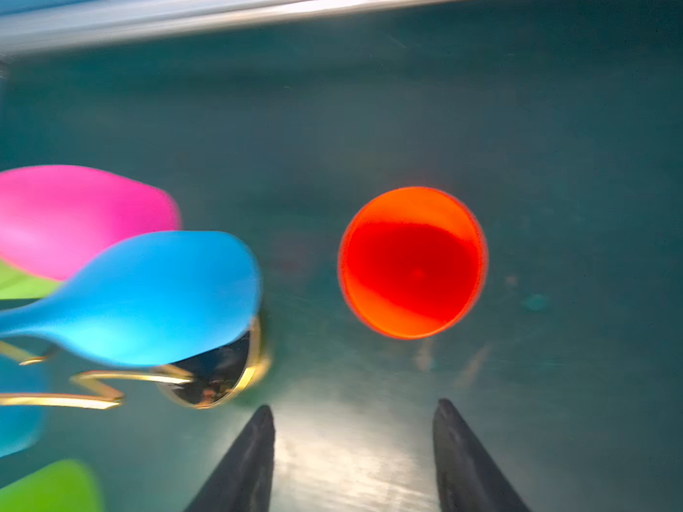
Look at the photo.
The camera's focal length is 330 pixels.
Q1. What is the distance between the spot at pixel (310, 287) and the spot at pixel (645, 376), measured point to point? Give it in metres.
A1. 0.323 metres.

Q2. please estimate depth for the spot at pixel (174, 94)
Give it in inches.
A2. 18.1 inches.

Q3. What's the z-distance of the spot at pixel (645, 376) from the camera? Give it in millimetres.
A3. 289 millimetres.

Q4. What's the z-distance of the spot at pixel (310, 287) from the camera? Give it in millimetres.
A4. 387 millimetres.

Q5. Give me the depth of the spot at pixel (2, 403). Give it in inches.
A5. 7.9 inches.

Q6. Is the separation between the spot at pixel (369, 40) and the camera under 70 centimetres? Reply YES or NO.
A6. YES.

